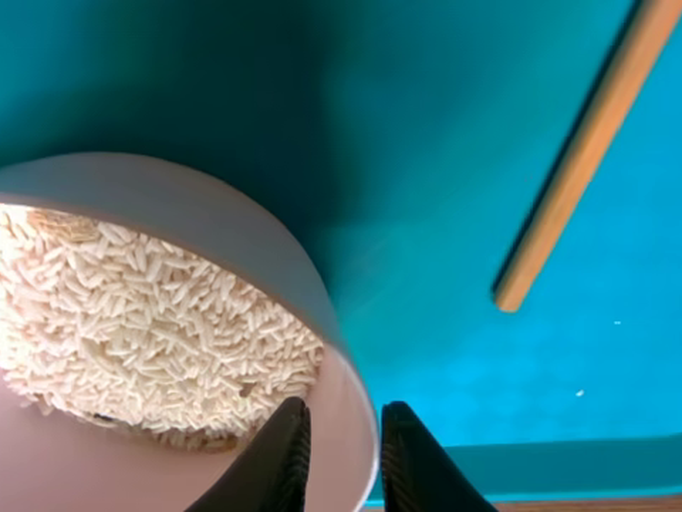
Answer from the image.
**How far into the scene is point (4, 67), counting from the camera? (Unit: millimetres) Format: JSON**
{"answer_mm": 99}

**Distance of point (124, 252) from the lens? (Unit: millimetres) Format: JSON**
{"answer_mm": 112}

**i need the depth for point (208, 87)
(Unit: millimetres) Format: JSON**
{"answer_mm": 103}

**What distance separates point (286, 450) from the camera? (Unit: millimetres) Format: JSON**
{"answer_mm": 72}

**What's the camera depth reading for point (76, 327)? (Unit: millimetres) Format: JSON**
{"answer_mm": 120}

